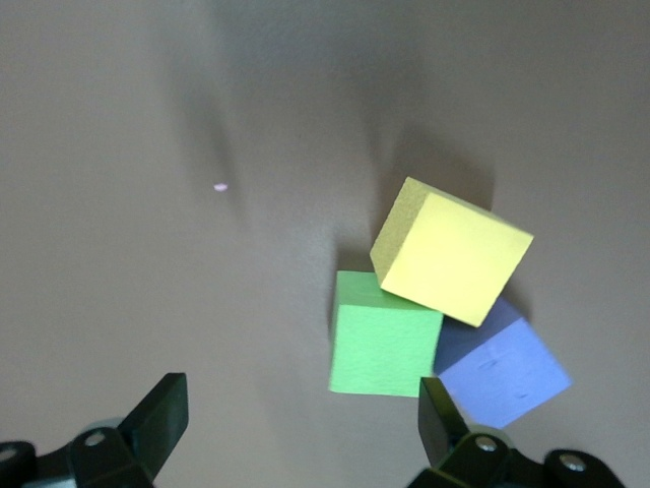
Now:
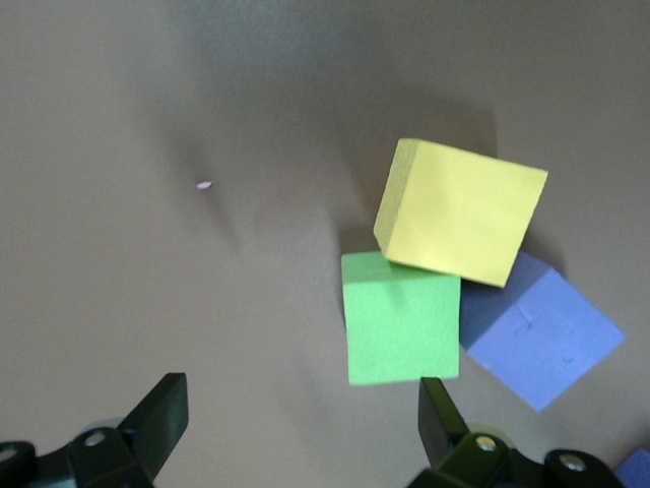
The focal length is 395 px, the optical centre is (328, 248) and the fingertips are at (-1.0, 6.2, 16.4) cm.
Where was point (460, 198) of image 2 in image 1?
[456, 247]
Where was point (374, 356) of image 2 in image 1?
[355, 370]
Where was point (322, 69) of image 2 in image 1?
[350, 101]
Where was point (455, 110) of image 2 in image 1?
[462, 158]
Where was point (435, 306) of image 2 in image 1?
[416, 335]
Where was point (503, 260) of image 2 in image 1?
[482, 306]
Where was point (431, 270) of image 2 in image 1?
[418, 304]
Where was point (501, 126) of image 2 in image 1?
[499, 180]
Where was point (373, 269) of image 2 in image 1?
[366, 293]
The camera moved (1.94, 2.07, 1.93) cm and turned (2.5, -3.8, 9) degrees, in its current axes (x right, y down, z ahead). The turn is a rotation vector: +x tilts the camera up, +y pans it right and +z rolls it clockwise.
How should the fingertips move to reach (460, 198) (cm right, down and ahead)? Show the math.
Same point in image 1: (456, 247)
Lens distortion: small
Corrected for the turn = (456, 247) rotated by (-2.5, 3.8, -9) degrees = (485, 242)
Shift in y = 242 - 198 = 44 px
Pixels from centre = 242 - 248 = -6 px
Depth = (focal length * move down - pixels from centre * move ahead) / shift = (395 * 2.07 - (-6) * 1.93) / 44 = (817.65 - (-11.58)) / 44 = 829.23 / 44 = 18.8 cm
Right of the camera = (x - centre x) * depth / focal length = (460 - 328) * 18.8 / 395 = 6.3 cm
Down from the camera = (y - centre y) * depth / focal length = (198 - 248) * 18.8 / 395 = -2.4 cm
Offset = (right, down, depth) - fingertips = (6.3, -2.4, 18.8) - (-1.0, 6.2, 16.4) = (7.3, -8.6, 2.4) cm
Is that point where the fingertips would close? no
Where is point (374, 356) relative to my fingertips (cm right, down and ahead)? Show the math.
Same point in image 1: (355, 370)
Lens distortion: small
Corrected for the turn = (355, 370) rotated by (-2.5, 3.8, -9) degrees = (403, 382)
Shift in x = 403 - 374 = 29 px
Pixels from centre = 403 - 328 = 75 px
Depth = (focal length * move right - pixels from centre * move ahead) / shift = (395 * 1.94 - 75 * 1.93) / 29 = (766.3 - 144.75) / 29 = 621.55 / 29 = 21.4 cm
Right of the camera = (x - centre x) * depth / focal length = (374 - 328) * 21.4 / 395 = 2.5 cm
Down from the camera = (y - centre y) * depth / focal length = (356 - 248) * 21.4 / 395 = 5.9 cm
Offset = (right, down, depth) - fingertips = (2.5, 5.9, 21.4) - (-1.0, 6.2, 16.4) = (3.5, -0.3, 5.0) cm
Is that point where the fingertips would close? no
